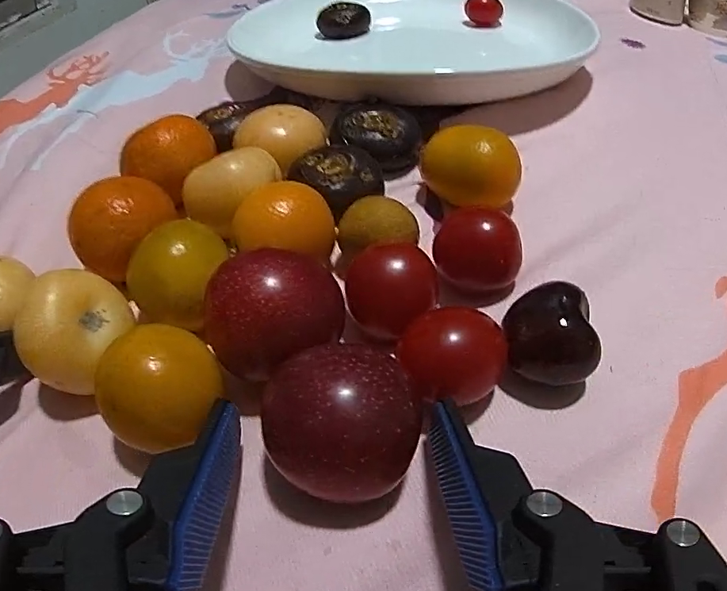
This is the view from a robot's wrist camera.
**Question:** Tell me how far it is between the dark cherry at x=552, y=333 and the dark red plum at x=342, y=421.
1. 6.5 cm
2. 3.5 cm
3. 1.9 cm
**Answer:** 1

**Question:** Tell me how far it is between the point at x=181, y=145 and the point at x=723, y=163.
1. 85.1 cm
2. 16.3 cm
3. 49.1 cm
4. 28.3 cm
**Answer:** 4

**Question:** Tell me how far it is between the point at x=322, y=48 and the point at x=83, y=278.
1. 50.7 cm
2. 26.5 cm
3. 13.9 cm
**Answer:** 2

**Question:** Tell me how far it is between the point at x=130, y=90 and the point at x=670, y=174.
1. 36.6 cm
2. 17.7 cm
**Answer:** 1

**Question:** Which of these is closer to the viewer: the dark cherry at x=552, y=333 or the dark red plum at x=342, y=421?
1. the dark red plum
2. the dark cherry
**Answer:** 1

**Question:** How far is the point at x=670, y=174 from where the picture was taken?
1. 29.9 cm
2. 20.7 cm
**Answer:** 2

